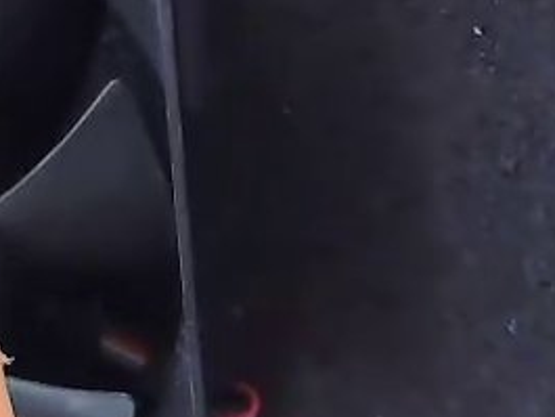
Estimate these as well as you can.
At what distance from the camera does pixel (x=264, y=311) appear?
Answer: About 16.3 centimeters
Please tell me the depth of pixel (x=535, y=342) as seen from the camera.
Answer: About 16.0 centimeters
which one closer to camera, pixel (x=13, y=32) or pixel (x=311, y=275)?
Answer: Pixel (x=13, y=32)
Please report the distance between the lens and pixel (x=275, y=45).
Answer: About 15.9 centimeters
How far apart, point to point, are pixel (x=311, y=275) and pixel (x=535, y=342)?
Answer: About 3.3 centimeters
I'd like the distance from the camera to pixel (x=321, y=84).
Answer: About 15.9 centimeters
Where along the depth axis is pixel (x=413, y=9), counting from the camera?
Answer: About 15.7 centimeters
